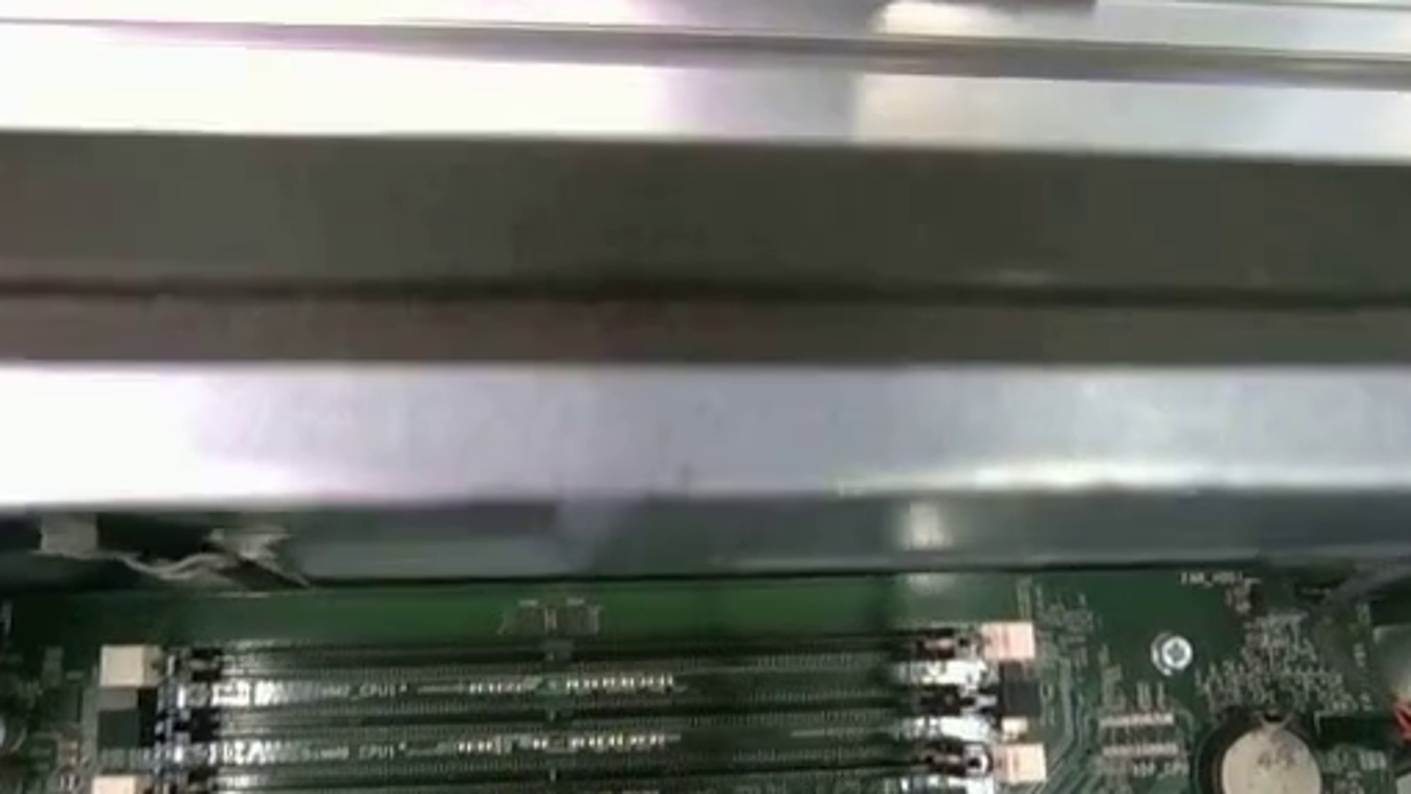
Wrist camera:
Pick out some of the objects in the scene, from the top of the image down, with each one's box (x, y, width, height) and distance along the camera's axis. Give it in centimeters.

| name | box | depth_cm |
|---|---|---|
| black memory slot | [183, 631, 780, 50] | 19.4 |
| black memory slot | [196, 681, 747, 55] | 20.0 |
| black memory slot | [208, 728, 708, 66] | 19.8 |

